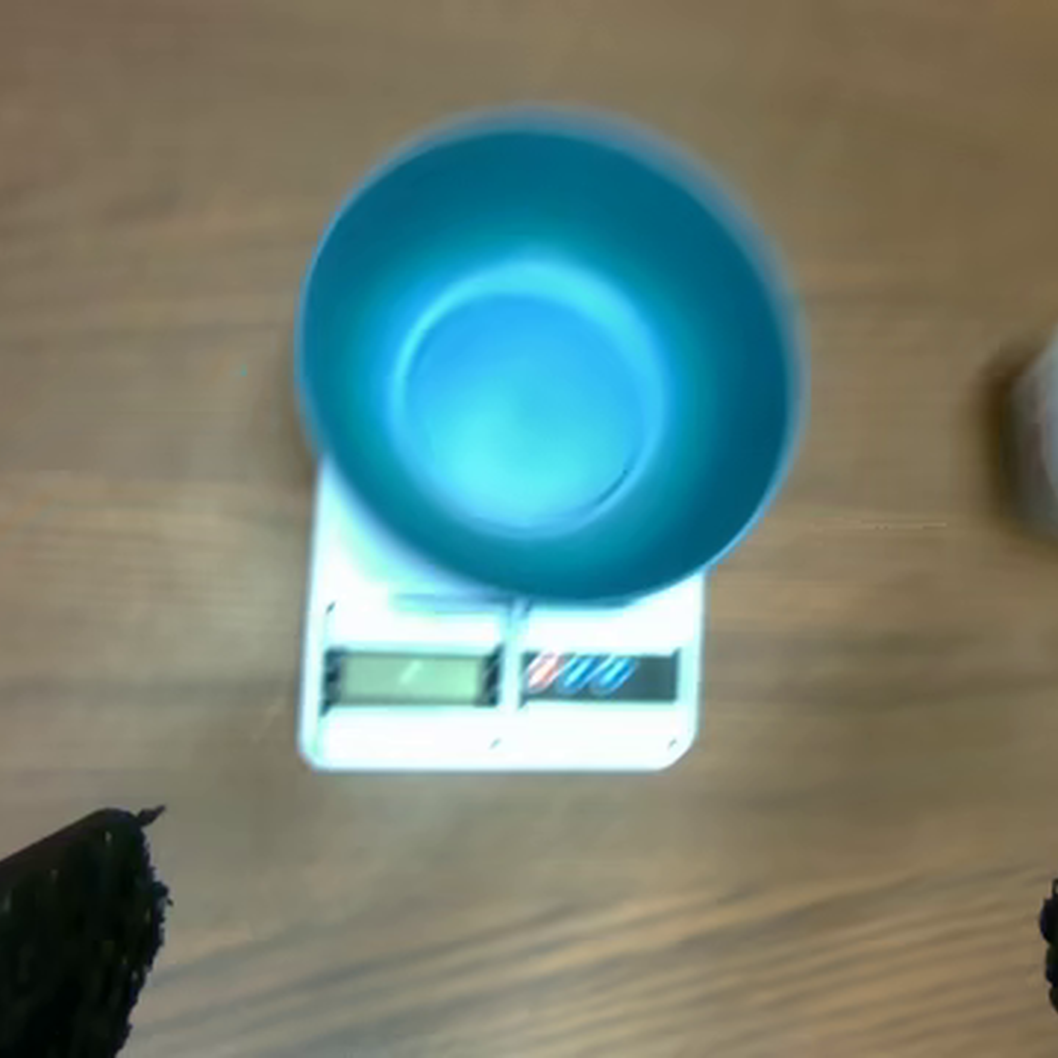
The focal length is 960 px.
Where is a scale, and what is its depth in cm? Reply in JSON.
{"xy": [462, 677], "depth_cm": 36.8}
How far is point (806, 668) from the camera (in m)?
0.429
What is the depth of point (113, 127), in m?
0.381
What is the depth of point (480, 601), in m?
0.372
